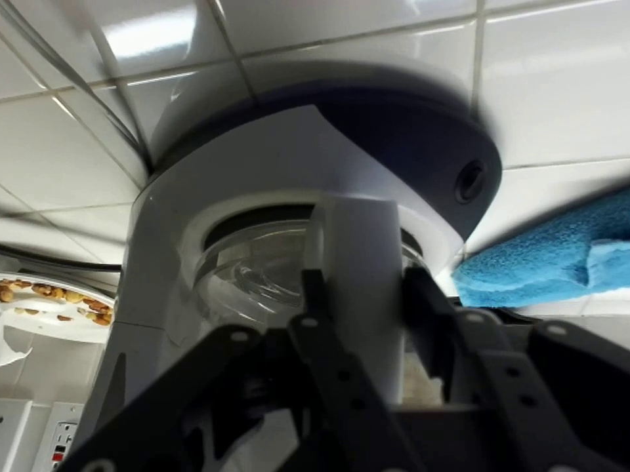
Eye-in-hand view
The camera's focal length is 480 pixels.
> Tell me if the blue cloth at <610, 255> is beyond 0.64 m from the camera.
no
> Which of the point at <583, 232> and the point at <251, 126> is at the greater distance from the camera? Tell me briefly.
The point at <583, 232>, it's more distant.
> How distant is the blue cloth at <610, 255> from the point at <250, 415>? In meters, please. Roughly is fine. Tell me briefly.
Around 0.29 m.
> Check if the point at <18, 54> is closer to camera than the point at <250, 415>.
no
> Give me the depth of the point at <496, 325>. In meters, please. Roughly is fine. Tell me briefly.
Its depth is about 0.13 m.
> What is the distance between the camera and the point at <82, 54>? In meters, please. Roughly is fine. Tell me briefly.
Roughly 0.23 m.
